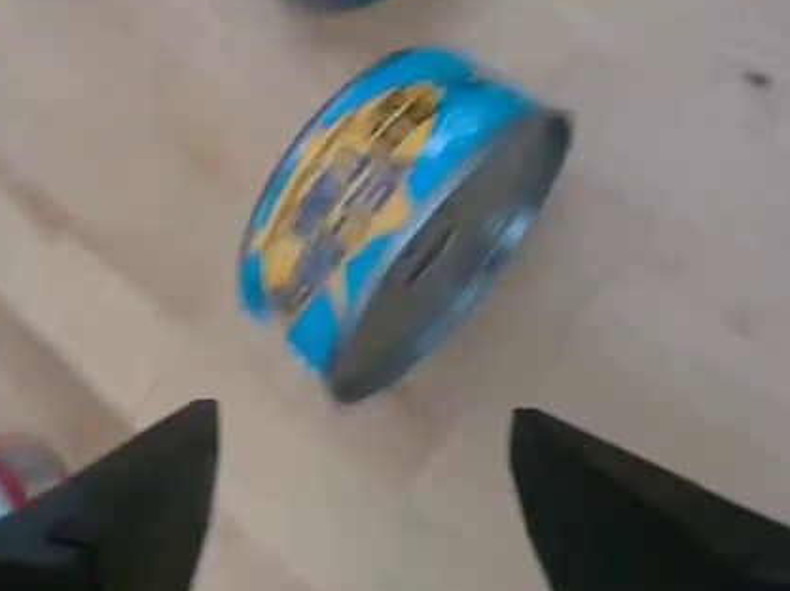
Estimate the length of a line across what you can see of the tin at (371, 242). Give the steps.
Physical size ≈ 7.0 cm
Edge pixels: (293, 352), (491, 75)
Size in pixels = √((491 − 293)² + (352 − 75)²) = 340 px
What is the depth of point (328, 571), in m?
0.206
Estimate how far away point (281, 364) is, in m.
0.215
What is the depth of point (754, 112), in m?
0.163
